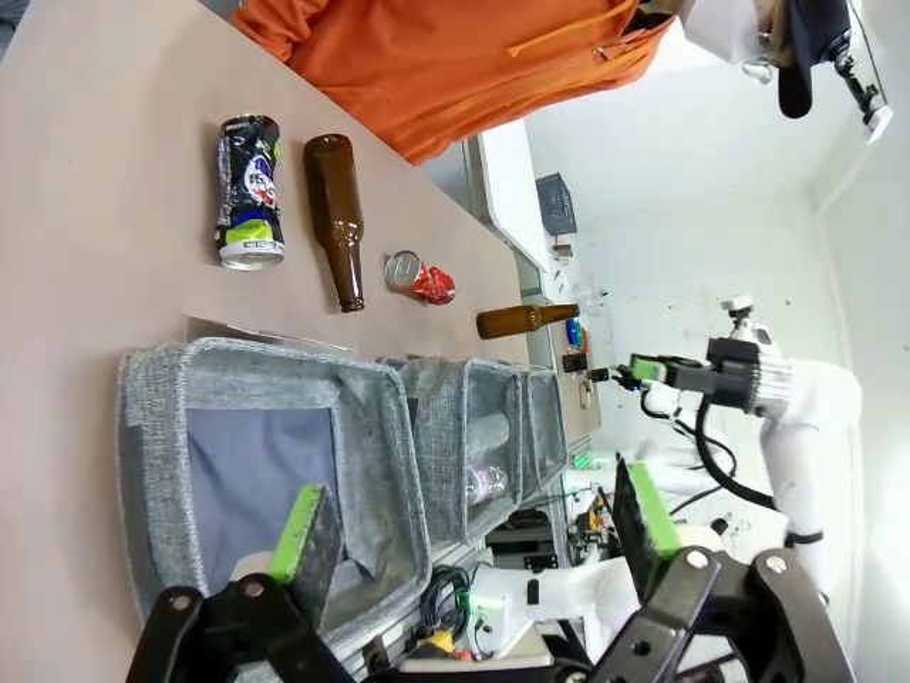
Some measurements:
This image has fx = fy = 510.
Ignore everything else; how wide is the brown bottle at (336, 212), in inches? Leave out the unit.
2.1
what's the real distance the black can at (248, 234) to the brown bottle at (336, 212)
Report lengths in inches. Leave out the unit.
5.6
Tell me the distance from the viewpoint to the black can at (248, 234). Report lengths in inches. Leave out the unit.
15.3
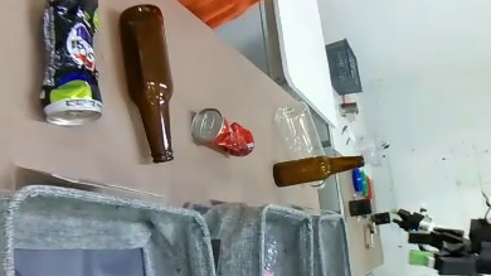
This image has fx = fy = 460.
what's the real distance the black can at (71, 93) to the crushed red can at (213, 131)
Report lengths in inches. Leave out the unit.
11.7
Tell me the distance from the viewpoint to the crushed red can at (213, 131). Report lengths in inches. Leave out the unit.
26.1
